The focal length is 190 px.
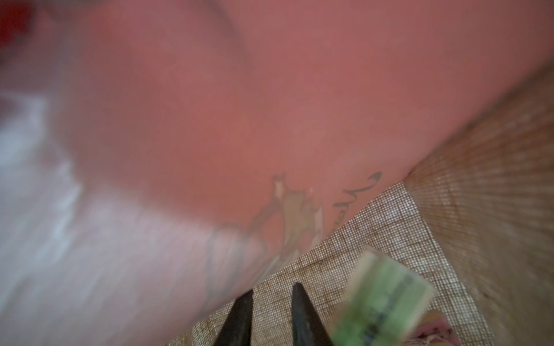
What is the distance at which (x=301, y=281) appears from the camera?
0.251 m

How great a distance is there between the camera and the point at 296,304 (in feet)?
0.259
